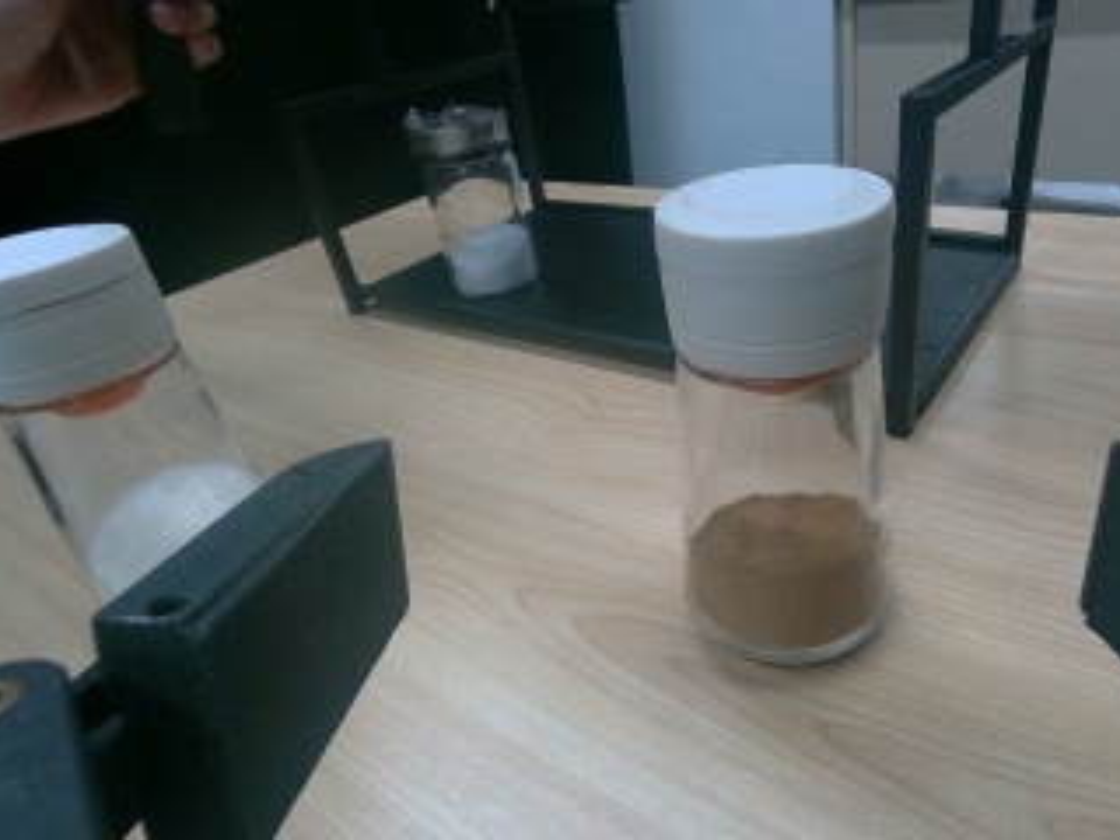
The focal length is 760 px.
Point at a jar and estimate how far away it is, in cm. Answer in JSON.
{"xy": [775, 232], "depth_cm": 17.3}
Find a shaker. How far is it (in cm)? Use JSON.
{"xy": [456, 134], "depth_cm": 46.5}
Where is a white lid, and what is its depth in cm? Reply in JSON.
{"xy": [50, 306], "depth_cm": 20.8}
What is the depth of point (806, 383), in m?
0.195
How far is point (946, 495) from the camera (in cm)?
31.5
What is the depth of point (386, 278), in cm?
57.5
